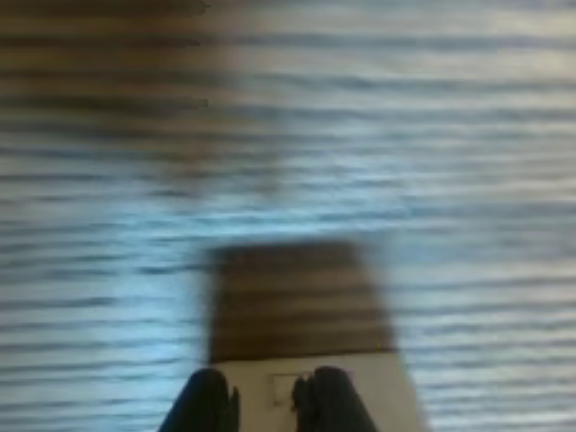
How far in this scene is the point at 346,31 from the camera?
10.4cm

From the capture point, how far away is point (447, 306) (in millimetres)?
128

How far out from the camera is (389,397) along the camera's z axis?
123mm

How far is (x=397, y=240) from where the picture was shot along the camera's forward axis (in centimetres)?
12.1

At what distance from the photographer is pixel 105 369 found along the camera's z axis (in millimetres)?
127

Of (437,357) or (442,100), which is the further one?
(437,357)

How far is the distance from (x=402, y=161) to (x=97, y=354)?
0.175 feet

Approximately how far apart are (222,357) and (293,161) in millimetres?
34

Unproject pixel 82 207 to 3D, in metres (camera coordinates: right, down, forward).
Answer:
(-0.028, -0.001, 0.112)

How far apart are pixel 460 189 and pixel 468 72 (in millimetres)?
18

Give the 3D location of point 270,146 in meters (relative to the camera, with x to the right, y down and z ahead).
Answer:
(-0.002, -0.010, 0.111)

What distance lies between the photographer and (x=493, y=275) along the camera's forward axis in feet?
0.415

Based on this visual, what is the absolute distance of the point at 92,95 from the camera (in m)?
0.105

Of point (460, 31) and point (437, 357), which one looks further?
point (437, 357)

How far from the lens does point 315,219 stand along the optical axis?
0.387 feet

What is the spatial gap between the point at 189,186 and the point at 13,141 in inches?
0.94

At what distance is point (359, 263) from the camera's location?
0.401 feet

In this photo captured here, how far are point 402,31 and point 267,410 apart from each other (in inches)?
2.15

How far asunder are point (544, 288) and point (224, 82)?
0.059m

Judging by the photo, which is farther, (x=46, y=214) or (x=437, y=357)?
(x=437, y=357)

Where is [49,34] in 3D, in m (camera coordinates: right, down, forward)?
(-0.030, -0.023, 0.100)
